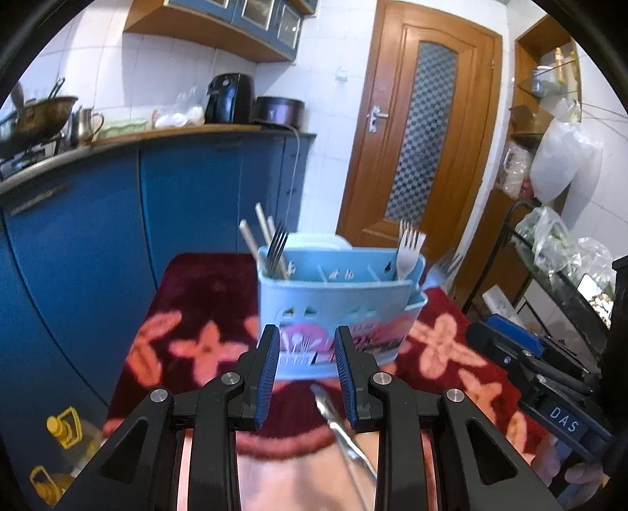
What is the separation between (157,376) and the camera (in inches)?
8.92

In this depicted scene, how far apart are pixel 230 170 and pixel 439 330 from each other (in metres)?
0.848

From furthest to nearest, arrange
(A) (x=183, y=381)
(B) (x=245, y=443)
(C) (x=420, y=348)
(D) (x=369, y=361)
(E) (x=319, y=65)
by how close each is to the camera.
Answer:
(E) (x=319, y=65), (C) (x=420, y=348), (A) (x=183, y=381), (B) (x=245, y=443), (D) (x=369, y=361)

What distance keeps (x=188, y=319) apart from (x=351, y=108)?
4.987ft

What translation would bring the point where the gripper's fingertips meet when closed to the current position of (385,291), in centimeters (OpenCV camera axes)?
(7.2, -1.4, 8.8)

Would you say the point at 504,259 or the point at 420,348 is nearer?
the point at 420,348

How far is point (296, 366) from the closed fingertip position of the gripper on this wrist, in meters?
0.149

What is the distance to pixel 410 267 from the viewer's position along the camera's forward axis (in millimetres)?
274

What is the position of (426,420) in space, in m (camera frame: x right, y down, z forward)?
(0.038, 0.049, 0.061)

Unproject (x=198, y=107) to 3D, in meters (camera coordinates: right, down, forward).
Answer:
(-0.465, -0.675, 0.775)

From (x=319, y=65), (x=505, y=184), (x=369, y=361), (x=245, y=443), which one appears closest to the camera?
(x=369, y=361)

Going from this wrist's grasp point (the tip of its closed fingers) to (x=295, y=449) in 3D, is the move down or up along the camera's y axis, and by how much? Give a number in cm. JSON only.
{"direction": "down", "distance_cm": 13.9}

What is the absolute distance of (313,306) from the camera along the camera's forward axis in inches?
8.36

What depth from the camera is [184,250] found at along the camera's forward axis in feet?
2.440

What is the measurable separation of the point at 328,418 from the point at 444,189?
152.9 cm

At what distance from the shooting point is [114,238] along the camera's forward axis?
458mm

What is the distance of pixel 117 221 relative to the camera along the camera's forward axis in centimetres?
45.2

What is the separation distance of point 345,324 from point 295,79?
5.569 ft

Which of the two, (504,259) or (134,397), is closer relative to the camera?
(134,397)

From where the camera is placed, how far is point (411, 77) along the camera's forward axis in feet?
3.362

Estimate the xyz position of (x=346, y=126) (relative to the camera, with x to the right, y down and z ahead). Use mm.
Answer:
(237, -912, 1352)

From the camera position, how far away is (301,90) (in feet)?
4.289

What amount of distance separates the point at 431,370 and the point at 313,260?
232mm

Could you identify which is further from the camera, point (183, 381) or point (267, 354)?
point (183, 381)

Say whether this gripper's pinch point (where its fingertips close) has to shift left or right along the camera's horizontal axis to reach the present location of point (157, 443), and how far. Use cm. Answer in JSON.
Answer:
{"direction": "left", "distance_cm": 4.1}

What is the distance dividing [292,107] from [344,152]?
451 mm

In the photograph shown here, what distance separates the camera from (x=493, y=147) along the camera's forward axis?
1042mm
